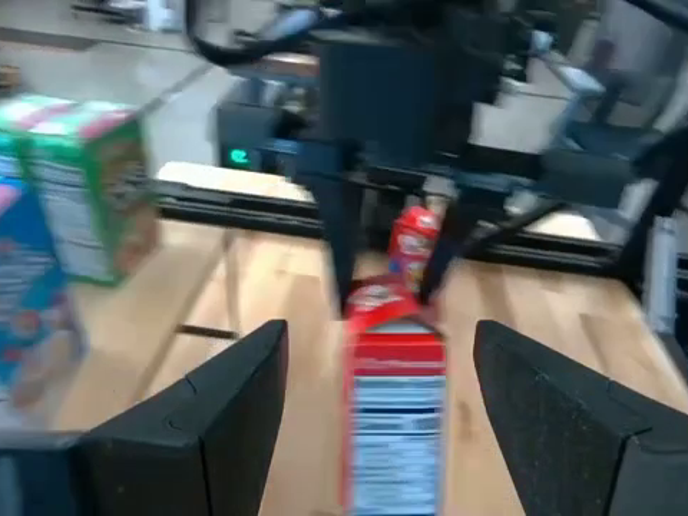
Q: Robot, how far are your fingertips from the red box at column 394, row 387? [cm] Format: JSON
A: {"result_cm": 8.4}
